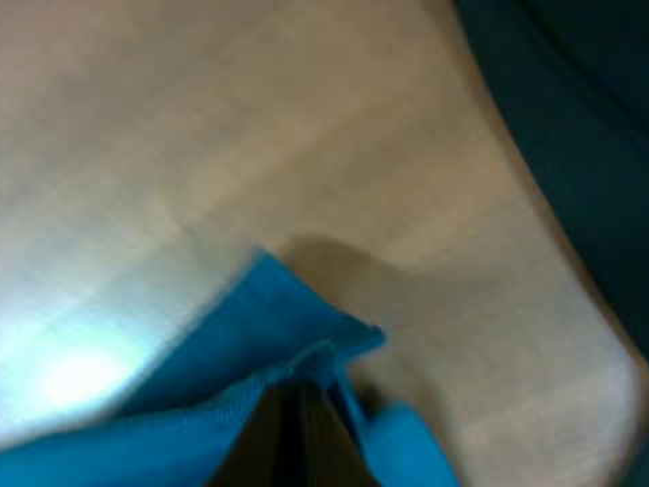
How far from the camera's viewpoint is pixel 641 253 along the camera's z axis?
183 mm

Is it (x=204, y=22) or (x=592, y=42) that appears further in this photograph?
(x=204, y=22)

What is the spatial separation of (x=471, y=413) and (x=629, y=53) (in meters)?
0.164

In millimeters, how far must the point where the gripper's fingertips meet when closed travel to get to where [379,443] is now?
115

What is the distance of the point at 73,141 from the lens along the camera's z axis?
246mm

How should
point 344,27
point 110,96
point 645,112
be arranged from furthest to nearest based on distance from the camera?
point 110,96 → point 344,27 → point 645,112

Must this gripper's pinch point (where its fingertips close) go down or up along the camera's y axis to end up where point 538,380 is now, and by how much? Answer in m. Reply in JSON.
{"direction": "down", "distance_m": 0.024}

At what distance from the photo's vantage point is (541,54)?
0.634ft

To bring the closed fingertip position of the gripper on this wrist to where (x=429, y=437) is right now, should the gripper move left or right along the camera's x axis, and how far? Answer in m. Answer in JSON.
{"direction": "right", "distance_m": 0.053}

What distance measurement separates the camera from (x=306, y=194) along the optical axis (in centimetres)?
21.7

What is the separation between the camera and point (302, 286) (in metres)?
0.214

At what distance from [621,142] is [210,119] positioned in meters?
0.188

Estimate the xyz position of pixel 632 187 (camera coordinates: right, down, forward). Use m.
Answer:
(0.123, -0.023, 0.185)

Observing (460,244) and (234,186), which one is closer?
(460,244)

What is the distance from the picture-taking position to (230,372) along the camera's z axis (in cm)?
21.7

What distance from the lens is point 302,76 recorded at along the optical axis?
221 mm

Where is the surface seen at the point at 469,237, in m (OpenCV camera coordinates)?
(0.065, -0.003, 0.202)

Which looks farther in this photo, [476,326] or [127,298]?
[127,298]

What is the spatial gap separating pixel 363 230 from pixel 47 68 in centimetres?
21.5

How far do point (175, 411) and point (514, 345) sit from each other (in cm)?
16.4

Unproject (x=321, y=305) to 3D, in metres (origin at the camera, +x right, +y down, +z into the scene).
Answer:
(-0.002, 0.030, 0.212)

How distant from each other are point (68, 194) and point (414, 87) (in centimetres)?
20.0

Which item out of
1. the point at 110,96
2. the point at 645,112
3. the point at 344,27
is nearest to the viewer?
the point at 645,112

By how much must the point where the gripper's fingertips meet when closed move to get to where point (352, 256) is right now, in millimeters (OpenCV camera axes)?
(20, -28, 116)

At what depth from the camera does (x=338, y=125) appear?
0.709 ft

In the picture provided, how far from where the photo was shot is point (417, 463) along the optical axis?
19.2 centimetres
